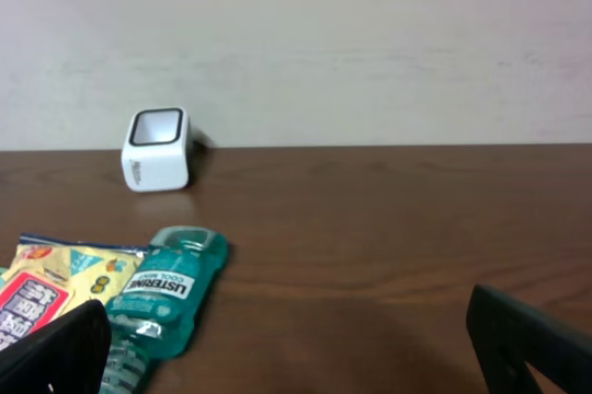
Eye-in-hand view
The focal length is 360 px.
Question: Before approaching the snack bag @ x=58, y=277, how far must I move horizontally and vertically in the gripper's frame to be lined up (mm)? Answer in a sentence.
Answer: The gripper should go 188 mm to the left and 117 mm down.

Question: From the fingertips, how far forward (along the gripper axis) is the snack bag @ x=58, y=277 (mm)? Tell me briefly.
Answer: The snack bag @ x=58, y=277: 171 mm.

